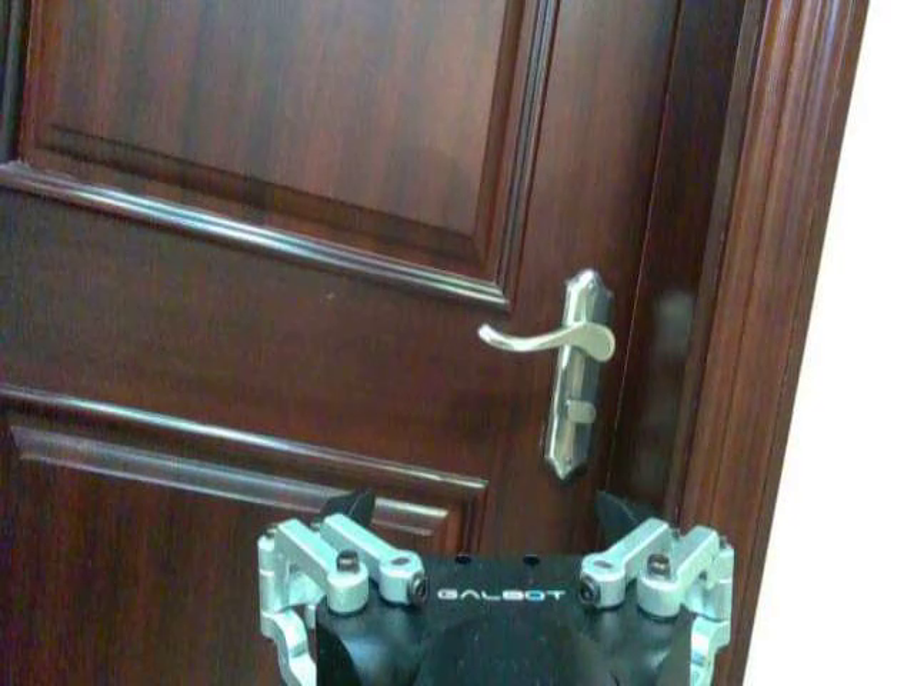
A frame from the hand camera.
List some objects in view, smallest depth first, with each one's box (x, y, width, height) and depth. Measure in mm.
- brown wooden door frame: [0, 0, 868, 683]; 328 mm
- silver door handle: [478, 270, 138, 210]; 386 mm
- brown wooden door: [0, 0, 678, 685]; 395 mm

